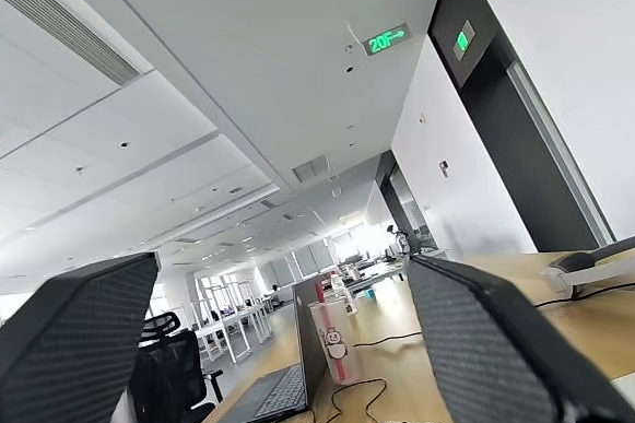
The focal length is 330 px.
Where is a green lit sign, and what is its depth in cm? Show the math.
Location: (388, 39)
Edge pixels: (364, 50), (408, 29)
Span in the image = √((408 - 364)² + (50 - 29)²) = 49 px
Actual span ≈ 33.4 cm
Distance from the camera = focal length × actual span / span in the image = 330 × 33.4 / 49 = 224.9 cm
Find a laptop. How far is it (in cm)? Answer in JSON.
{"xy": [290, 386], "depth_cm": 78.0}
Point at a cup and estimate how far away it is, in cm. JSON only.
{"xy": [329, 349], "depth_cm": 69.0}
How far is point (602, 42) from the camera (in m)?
1.39
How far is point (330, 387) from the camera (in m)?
0.69
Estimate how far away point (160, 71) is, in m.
2.06
